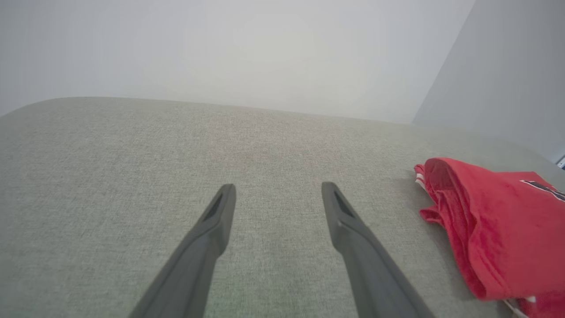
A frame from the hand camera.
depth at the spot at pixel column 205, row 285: 7 cm
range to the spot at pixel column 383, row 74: 61 cm
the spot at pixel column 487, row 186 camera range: 21 cm
